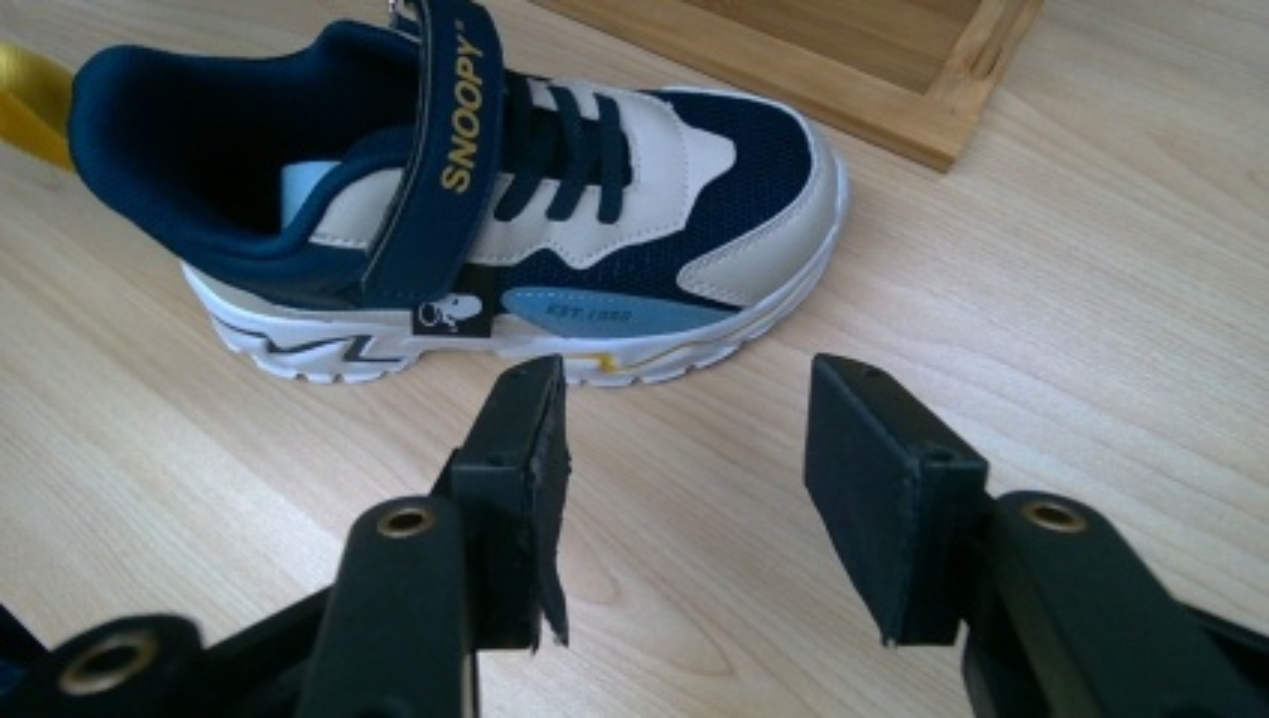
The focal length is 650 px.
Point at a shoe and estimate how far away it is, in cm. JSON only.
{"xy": [408, 201], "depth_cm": 15.3}
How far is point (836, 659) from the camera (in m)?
0.19
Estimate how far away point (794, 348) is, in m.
0.22
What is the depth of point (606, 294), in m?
0.18
